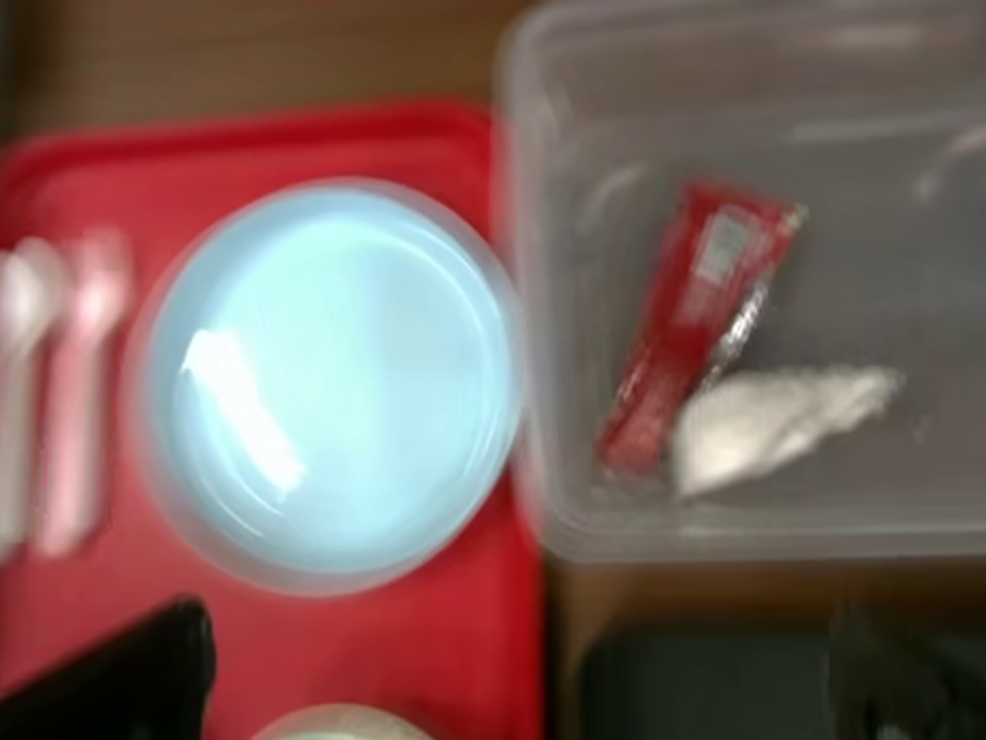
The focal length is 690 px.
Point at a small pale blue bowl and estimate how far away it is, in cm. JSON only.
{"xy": [327, 401], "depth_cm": 33.7}
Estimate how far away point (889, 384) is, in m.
0.293
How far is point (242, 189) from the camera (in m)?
0.359
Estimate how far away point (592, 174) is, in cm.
33.0
